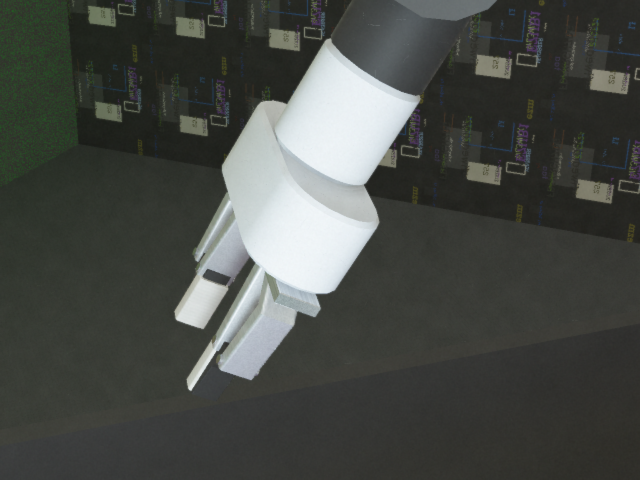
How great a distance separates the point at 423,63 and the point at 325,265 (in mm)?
98

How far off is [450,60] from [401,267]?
2.275 feet

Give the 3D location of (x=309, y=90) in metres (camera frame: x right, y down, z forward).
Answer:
(-0.005, -0.067, 0.489)

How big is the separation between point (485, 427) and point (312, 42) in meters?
2.792

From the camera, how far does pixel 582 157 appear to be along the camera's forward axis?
3.383 meters

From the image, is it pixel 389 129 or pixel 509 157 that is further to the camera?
pixel 509 157

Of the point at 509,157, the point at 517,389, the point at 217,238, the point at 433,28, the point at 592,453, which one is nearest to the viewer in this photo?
the point at 433,28

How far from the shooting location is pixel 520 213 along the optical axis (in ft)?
11.606

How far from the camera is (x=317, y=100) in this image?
48.4cm

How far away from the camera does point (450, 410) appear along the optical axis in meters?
0.898

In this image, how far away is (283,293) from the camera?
476 millimetres

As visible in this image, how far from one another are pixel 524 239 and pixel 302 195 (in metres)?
3.034

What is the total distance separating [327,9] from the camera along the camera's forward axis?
352.0 cm

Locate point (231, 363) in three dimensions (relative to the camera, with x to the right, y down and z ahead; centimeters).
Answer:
(-4.1, 5.7, 50.6)

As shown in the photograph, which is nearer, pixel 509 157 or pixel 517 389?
pixel 517 389

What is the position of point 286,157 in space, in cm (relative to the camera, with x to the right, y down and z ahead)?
(-1.5, -3.7, 49.3)

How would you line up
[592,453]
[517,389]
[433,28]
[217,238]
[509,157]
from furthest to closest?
[509,157] > [592,453] > [517,389] > [217,238] > [433,28]

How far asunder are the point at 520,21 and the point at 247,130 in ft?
9.495

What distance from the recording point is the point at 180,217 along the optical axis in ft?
11.608

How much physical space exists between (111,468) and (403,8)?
472 mm

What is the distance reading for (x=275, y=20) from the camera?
3.608 m

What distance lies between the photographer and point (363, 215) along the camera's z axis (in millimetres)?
485
